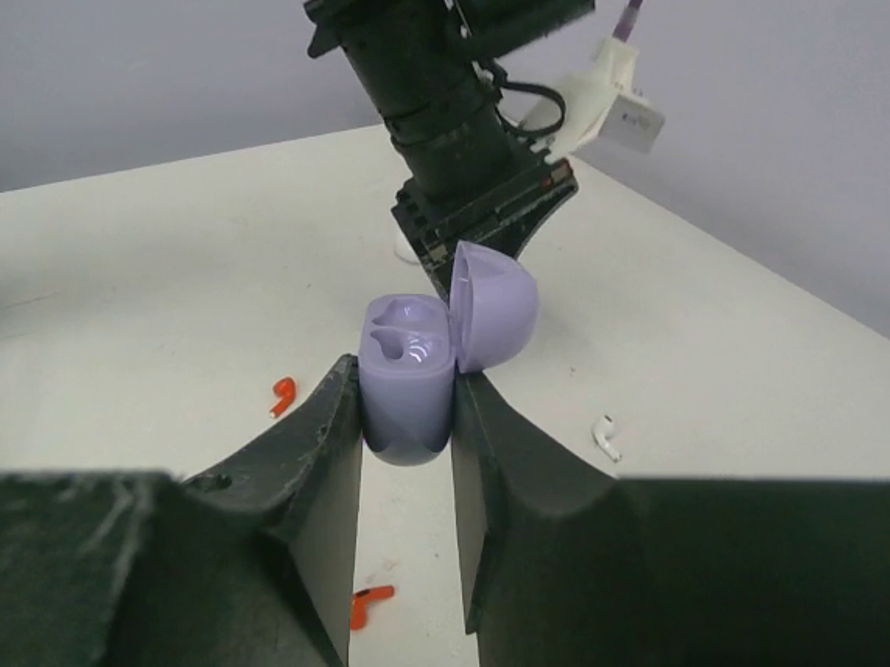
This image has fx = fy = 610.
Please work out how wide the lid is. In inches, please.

0.7 in

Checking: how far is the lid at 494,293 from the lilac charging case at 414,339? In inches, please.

0.8 in

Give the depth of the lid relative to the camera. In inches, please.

4.8 in

